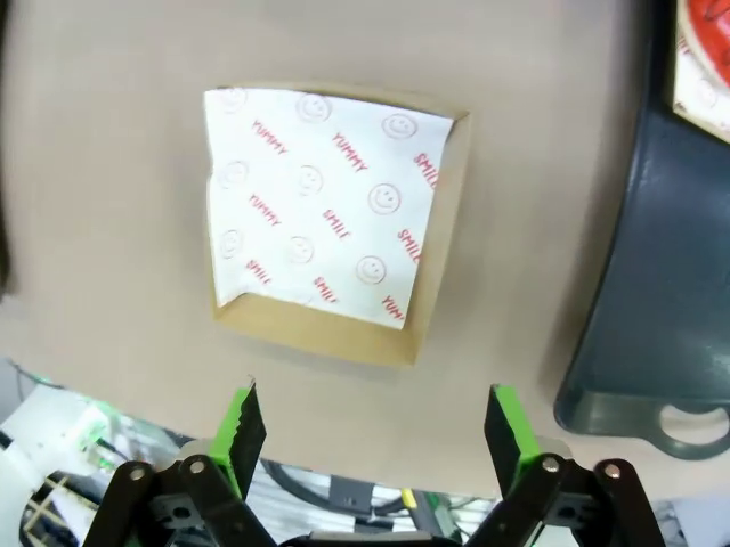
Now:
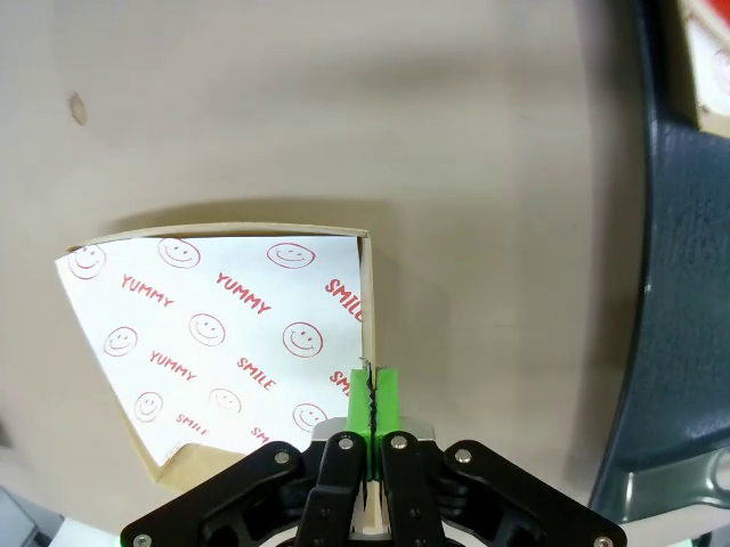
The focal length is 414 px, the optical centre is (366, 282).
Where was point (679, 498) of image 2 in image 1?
[626, 428]
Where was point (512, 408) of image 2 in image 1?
[507, 296]
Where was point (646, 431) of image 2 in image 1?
[606, 351]
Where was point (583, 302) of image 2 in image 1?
[574, 221]
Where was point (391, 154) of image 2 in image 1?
[468, 79]
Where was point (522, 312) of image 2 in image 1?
[530, 216]
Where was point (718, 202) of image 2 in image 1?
[683, 177]
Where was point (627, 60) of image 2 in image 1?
[635, 66]
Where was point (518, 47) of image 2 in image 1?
[565, 37]
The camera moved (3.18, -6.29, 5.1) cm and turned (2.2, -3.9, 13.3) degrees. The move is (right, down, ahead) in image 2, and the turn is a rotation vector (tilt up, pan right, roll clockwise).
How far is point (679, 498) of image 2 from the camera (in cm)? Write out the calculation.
In image 1: (626, 428)
Lens distortion: too large to triangulate
Estimated depth ≈ 16.9 cm
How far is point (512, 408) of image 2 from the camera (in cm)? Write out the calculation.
In image 1: (507, 296)
Lens distortion: too large to triangulate
Estimated depth ≈ 18.0 cm
